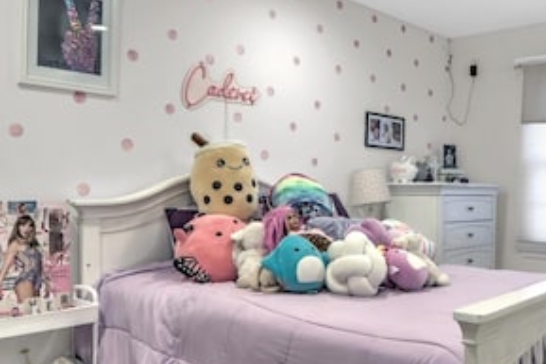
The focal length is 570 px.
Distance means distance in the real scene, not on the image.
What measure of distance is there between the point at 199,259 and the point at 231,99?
1111 mm

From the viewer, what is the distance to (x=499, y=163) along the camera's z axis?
439cm

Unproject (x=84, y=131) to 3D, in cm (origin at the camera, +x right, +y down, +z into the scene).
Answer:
(-81, -23, 280)

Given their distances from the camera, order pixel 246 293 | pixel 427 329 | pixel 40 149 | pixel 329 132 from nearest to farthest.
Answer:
pixel 427 329
pixel 246 293
pixel 40 149
pixel 329 132

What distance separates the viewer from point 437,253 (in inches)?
147

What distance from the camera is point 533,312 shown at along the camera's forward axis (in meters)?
1.33

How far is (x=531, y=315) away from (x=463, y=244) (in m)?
2.70

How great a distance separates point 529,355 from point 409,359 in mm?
311

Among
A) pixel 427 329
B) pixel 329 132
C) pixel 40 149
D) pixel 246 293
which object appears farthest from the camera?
pixel 329 132

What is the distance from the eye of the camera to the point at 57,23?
272 centimetres

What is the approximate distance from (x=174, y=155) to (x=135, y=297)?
2.87 feet

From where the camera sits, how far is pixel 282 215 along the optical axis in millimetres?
2567

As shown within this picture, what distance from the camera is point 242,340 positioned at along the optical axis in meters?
1.88

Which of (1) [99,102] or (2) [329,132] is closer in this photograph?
(1) [99,102]

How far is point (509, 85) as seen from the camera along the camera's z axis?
4307 mm

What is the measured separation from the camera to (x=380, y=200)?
3.86 meters

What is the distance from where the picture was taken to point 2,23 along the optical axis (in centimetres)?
260

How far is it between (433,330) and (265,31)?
235 cm

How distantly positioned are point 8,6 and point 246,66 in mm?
1179

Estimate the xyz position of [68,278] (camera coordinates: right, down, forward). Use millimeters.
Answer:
(-811, 401, 2612)

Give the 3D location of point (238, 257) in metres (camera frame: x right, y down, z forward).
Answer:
(-0.12, 0.32, 2.48)

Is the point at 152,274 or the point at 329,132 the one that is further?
the point at 329,132

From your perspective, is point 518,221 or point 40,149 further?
point 518,221
